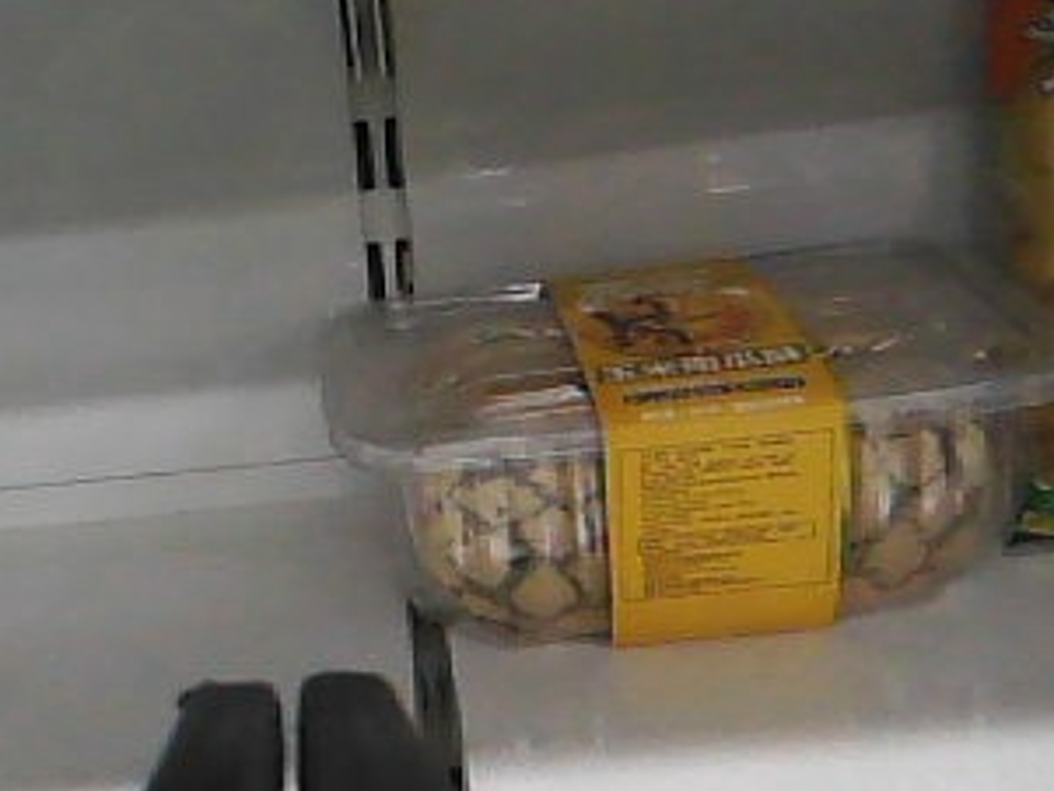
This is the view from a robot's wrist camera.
**Question:** Would the yellow label need to be nudged right or left to be horizontally centred in the image?
**Answer:** left

**Question:** Is the yellow label too wide to fit in the gripper, which opens to 0.03 m?
**Answer:** yes

